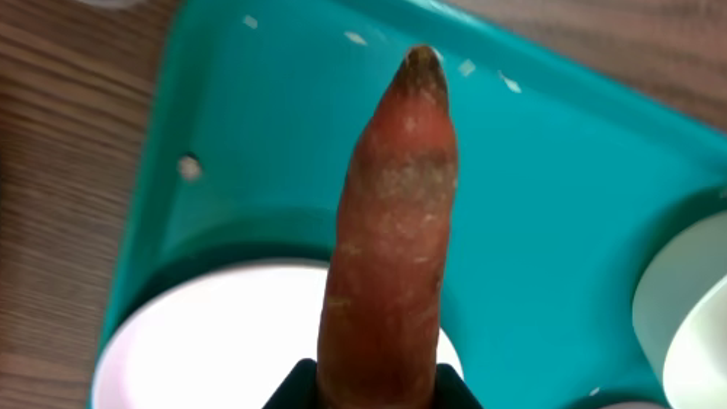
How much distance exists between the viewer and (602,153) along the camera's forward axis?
0.219 m

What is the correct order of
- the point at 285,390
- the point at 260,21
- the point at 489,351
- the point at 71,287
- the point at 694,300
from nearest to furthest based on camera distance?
the point at 285,390 → the point at 260,21 → the point at 694,300 → the point at 71,287 → the point at 489,351

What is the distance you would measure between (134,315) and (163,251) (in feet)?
0.100

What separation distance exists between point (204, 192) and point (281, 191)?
3.3 centimetres

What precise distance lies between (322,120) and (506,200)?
9.6cm

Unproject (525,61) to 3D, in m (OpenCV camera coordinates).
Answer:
(0.064, -0.056, 0.187)

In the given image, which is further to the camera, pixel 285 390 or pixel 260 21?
pixel 260 21

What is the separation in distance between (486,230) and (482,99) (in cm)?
6.5

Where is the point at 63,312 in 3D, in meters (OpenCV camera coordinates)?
(-0.147, 0.053, 0.232)

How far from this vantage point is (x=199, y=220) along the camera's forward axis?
0.702 ft

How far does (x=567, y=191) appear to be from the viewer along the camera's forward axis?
225 mm

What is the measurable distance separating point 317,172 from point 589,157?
127 millimetres

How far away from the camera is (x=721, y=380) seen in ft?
0.791

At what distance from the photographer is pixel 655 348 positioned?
226mm

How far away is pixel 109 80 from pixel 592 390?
309 millimetres

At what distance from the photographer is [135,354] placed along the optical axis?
228 mm

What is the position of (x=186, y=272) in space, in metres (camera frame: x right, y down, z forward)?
(-0.083, 0.032, 0.224)

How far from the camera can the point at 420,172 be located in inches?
2.50

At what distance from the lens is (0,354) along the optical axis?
239mm

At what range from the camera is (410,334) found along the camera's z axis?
0.067 metres

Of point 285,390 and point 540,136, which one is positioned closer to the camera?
point 285,390

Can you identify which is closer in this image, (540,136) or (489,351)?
(540,136)

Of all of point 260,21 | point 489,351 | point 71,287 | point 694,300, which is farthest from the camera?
point 489,351
